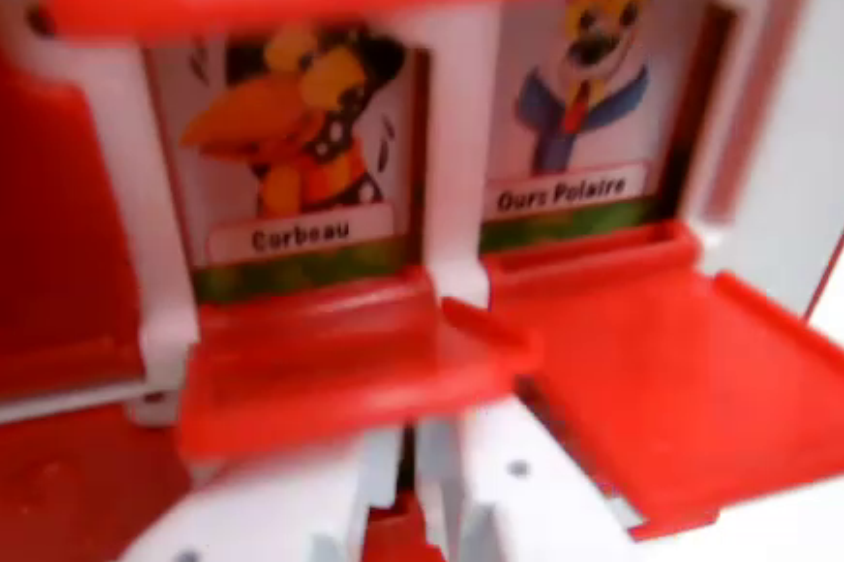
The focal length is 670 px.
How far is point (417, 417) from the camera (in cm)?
5.9
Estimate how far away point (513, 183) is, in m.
0.077
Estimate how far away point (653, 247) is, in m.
0.076
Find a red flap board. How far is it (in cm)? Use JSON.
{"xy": [318, 365], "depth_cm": 6.5}
